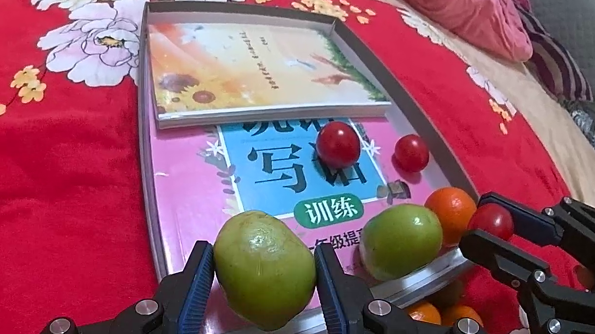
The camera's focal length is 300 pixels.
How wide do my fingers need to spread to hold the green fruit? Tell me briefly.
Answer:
Just about 4.4 centimetres.
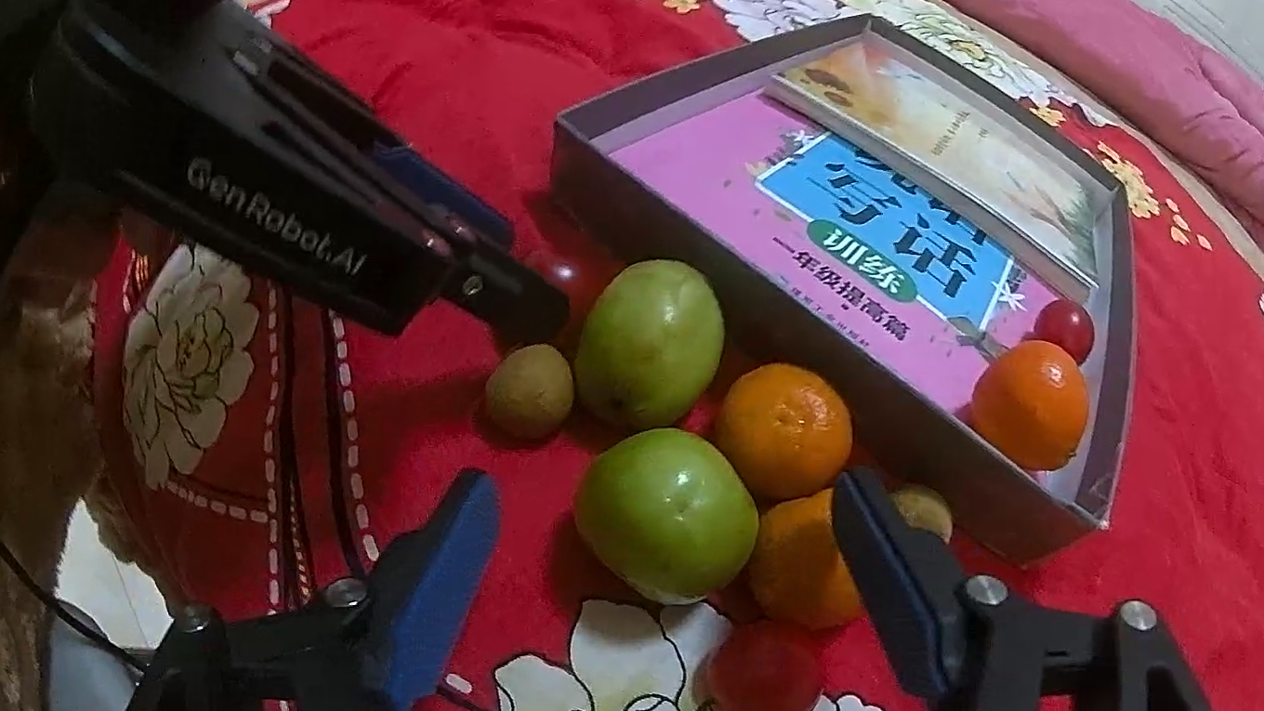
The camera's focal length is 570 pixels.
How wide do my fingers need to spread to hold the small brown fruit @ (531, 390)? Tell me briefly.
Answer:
Just about 2.4 centimetres.
